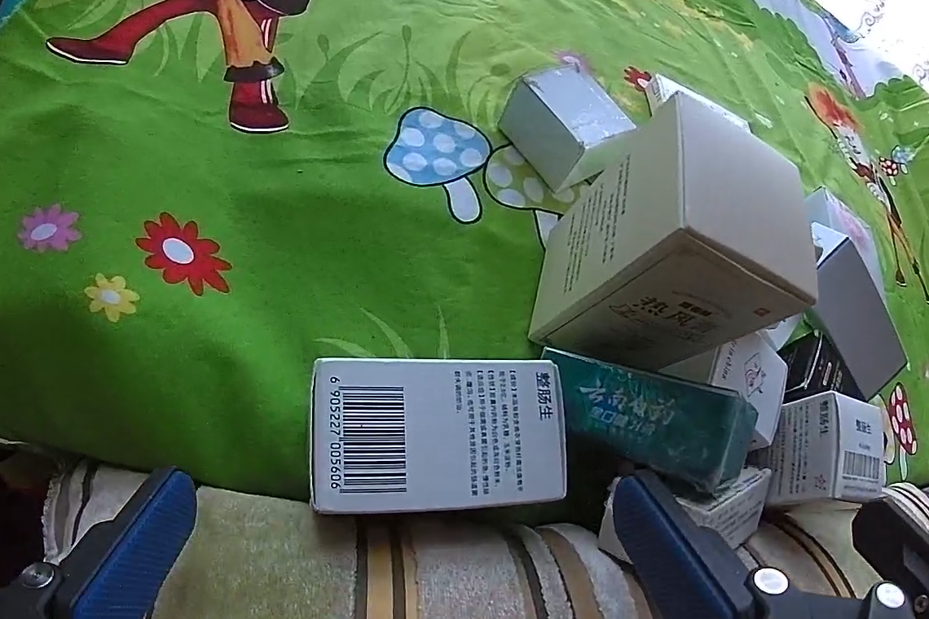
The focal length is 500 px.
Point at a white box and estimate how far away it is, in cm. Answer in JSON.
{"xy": [405, 435], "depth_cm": 12.3}
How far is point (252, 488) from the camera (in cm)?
15.0
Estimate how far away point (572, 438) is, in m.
0.147
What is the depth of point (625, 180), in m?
0.136
